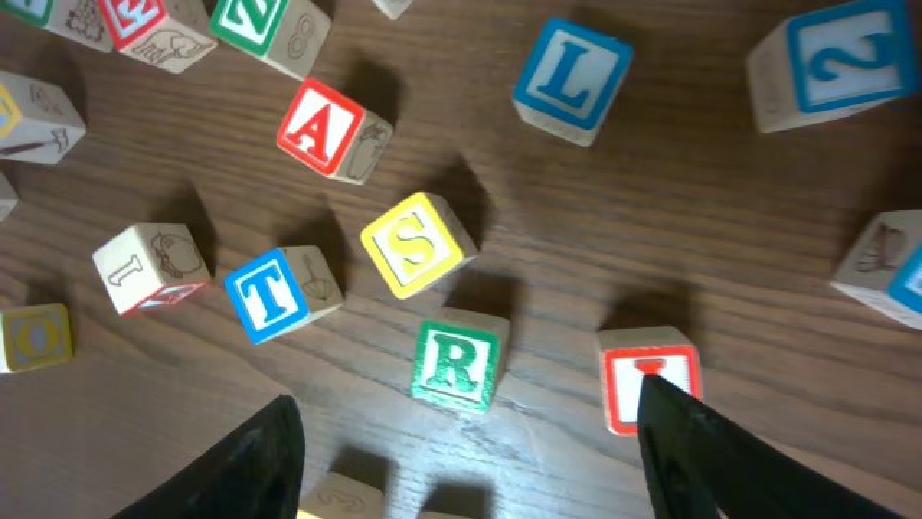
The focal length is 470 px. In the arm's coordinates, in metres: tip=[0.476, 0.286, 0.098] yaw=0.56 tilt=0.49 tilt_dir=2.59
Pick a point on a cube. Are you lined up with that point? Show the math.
Cube: pixel (334, 136)
Going straight down, the gripper lands at: (506, 355)
Error right in the picture ≈ -0.064 m
Error up in the picture ≈ 0.080 m
Picture right, in the arm's axes = (cos(yaw), sin(yaw)) = (cos(0.56), sin(0.56)) = (0.847, 0.531)
Picture up, in the arm's axes = (-sin(yaw), cos(yaw)) = (-0.531, 0.847)
Move = error right · picture right + error up · picture up = -0.064 · (0.847, 0.531) + 0.080 · (-0.531, 0.847) = (-0.097, 0.034) m
Goal = tip + move = (0.476, 0.286) + (-0.097, 0.034) = (0.379, 0.320) m
Length of the move = √((-0.097)² + 0.034²) = 0.103 m
Lined up (within 0.02 m)? 0.103 ≥ 0.02, so no
